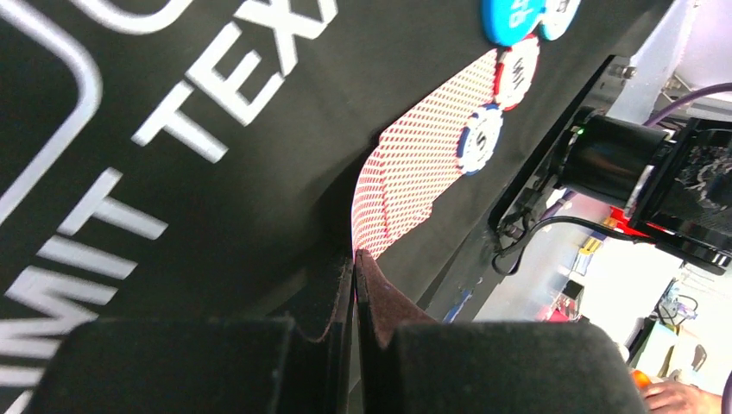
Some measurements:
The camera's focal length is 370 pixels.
The image puts the spot at (52, 52) at a depth of 7.2 cm.
The red-backed card at (381, 208) sits 16.6 cm from the camera.
With the spot at (310, 172) set to zero depth, the spot at (440, 53) sits at 2.1 cm.
Relative to the camera, the spot at (385, 346) sits at a depth of 4.1 cm.
Measured from the camera, the spot at (407, 116) is 15.3 cm away.
Between the spot at (143, 184) and the spot at (466, 34), the one that lies farther from the camera is the spot at (466, 34).
Going straight from the spot at (466, 34) to the red-backed card at (381, 208) covers 8.4 cm.
